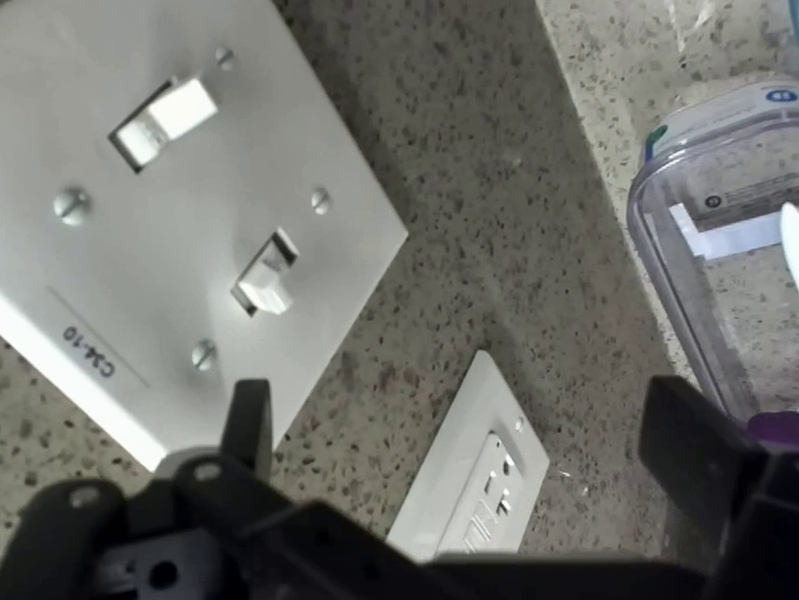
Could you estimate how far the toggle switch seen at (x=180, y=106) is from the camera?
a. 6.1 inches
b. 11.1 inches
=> a.
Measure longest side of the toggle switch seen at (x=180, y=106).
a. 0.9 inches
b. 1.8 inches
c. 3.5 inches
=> a.
